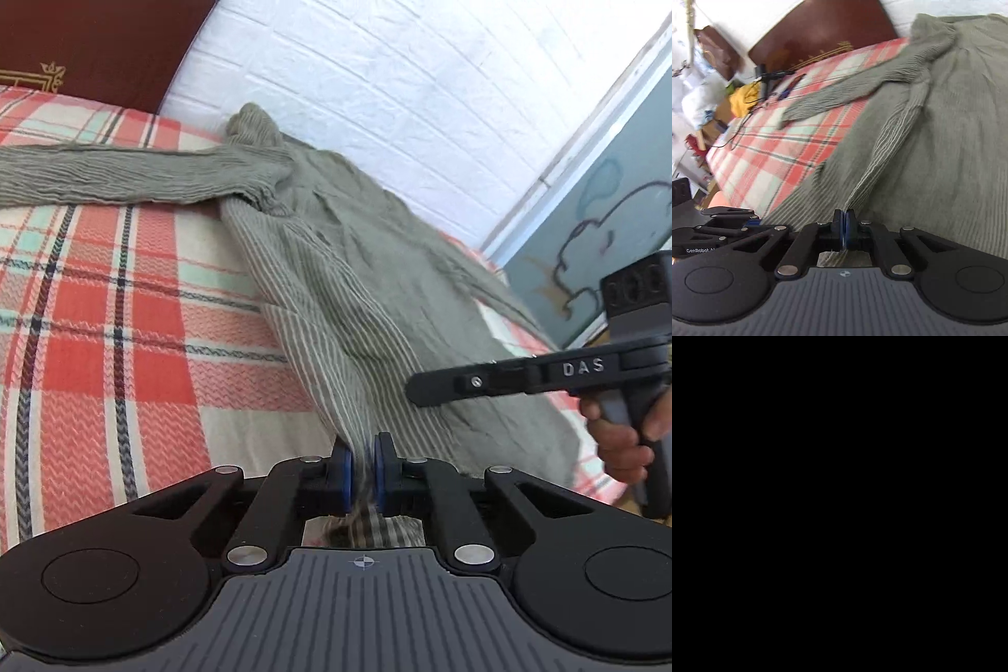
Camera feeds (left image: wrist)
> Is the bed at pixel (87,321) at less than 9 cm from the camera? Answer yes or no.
No.
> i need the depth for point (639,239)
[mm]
1100
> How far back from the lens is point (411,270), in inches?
18.8
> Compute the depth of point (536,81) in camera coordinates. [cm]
59.9
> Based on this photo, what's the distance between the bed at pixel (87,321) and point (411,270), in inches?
15.0
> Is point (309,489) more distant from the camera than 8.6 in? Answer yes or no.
No.
